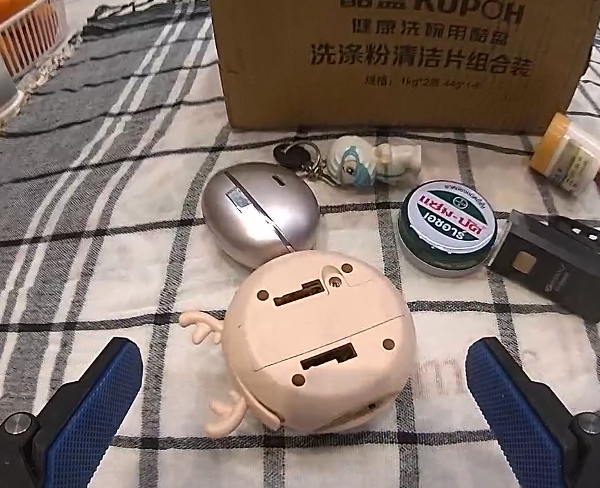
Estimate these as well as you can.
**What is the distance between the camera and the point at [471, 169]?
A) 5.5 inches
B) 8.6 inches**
B)

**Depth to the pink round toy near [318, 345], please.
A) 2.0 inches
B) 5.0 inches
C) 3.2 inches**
B)

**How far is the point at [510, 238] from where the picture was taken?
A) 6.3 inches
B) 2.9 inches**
A)

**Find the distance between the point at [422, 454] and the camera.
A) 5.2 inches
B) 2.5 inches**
A)

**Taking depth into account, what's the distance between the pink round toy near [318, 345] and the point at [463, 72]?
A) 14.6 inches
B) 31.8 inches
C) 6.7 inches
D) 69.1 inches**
C)

